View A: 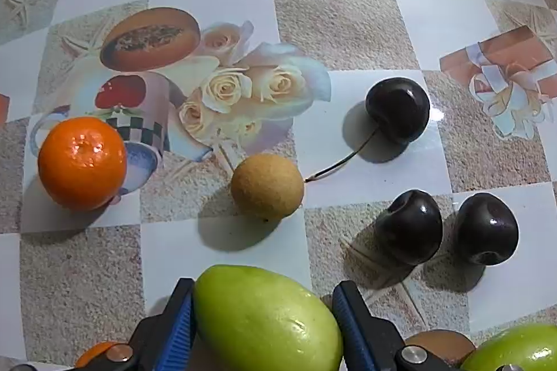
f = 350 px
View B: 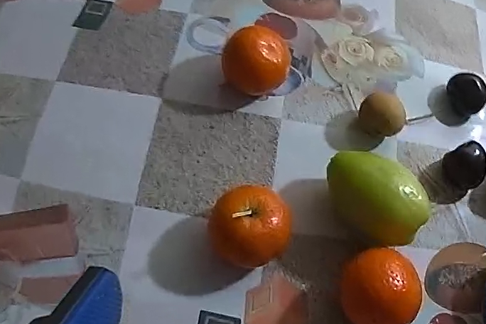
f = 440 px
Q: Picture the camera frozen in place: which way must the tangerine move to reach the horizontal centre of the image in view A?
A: right
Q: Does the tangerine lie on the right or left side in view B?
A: right
